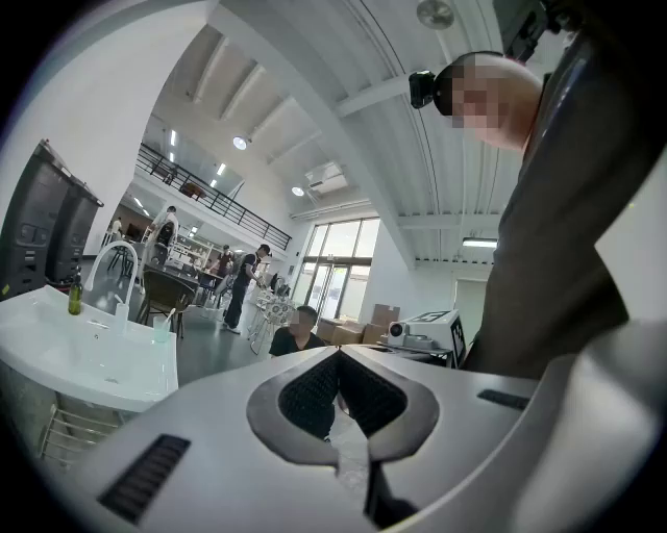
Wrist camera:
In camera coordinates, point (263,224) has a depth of 6.09 metres.
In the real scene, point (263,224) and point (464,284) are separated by 7.08 metres, point to point.
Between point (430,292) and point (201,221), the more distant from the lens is point (201,221).
